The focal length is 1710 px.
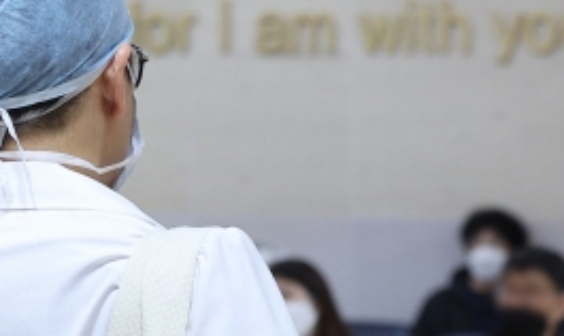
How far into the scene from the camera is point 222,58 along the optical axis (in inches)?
383

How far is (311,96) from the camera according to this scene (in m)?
9.69

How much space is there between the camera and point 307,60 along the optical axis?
9.70 meters

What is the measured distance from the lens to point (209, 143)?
9.73 meters

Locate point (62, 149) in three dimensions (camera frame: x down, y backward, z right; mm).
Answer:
(-17, -1631, -210)

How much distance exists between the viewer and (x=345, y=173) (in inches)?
382

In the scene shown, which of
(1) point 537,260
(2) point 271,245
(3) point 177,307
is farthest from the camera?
(2) point 271,245

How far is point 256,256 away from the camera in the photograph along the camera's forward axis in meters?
1.52

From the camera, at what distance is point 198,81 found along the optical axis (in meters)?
9.73

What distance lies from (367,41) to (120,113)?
8034 millimetres

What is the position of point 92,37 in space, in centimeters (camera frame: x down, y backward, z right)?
(-13, -165, -18)

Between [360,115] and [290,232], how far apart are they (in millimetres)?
769

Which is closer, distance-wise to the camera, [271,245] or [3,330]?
[3,330]

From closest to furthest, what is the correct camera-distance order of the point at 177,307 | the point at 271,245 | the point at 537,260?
1. the point at 177,307
2. the point at 537,260
3. the point at 271,245

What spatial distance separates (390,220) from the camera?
31.7 ft

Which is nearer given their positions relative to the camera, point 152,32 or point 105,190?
point 105,190

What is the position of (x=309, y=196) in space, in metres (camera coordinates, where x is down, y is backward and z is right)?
(0.16, -9.68, 0.16)

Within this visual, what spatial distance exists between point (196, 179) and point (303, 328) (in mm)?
3903

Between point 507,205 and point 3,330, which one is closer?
point 3,330

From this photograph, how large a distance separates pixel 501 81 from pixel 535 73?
192 mm

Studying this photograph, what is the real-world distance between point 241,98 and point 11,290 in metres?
8.22

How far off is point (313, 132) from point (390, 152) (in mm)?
445

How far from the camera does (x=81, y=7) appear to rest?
1662 mm
